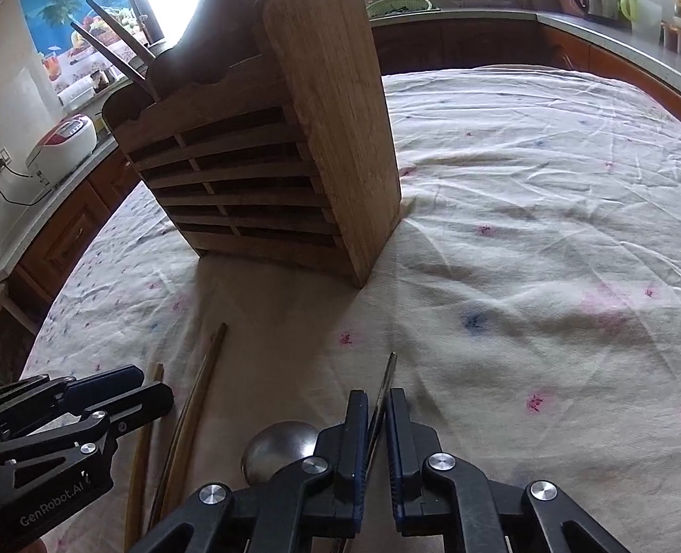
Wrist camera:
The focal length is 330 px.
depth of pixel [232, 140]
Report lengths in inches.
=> ~4.9in
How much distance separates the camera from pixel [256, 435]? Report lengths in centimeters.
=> ~12.5cm
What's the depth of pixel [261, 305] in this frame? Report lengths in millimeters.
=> ~176mm
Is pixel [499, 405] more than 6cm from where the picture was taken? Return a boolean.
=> true
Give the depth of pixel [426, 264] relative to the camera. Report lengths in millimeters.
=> ~161mm
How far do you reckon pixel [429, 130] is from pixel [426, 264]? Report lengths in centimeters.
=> ~16.1cm
